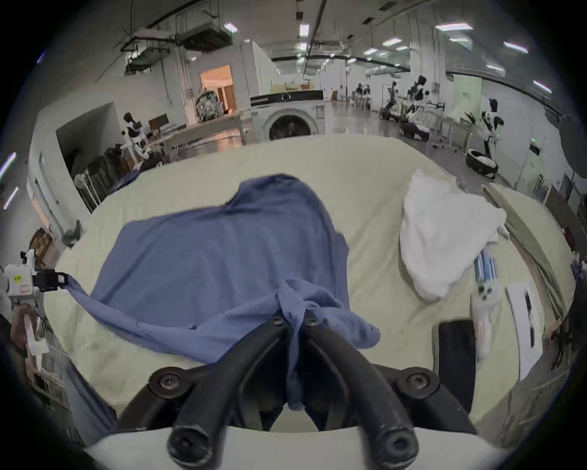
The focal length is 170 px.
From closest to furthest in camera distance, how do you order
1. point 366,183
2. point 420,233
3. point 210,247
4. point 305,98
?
point 420,233, point 210,247, point 366,183, point 305,98

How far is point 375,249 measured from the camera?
0.286m

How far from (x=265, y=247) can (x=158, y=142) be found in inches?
60.64

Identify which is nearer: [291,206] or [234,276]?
[234,276]

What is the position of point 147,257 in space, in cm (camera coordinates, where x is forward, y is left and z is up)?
(33.0, 36.3, -5.5)

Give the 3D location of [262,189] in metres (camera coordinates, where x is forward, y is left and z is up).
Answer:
(0.410, 0.075, 0.110)

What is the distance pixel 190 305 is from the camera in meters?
0.249

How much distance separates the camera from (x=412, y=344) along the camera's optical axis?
171mm

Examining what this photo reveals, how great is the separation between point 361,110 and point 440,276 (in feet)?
25.872

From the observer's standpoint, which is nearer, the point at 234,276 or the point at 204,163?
the point at 234,276

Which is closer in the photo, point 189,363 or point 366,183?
point 189,363

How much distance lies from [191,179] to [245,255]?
50.1 cm

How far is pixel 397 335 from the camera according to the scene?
0.608ft

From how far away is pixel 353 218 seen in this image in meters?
0.348

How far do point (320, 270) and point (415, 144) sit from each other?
155.86 inches

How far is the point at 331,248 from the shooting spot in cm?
28.3

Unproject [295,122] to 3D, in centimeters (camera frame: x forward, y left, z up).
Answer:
(122.1, -2.0, 91.4)

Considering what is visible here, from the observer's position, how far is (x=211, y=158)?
759mm

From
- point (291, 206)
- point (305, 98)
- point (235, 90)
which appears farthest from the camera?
point (235, 90)

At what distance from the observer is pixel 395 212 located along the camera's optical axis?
34.4 cm

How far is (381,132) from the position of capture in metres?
3.377

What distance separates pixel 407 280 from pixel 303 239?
194 millimetres

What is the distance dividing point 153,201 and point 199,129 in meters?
0.880
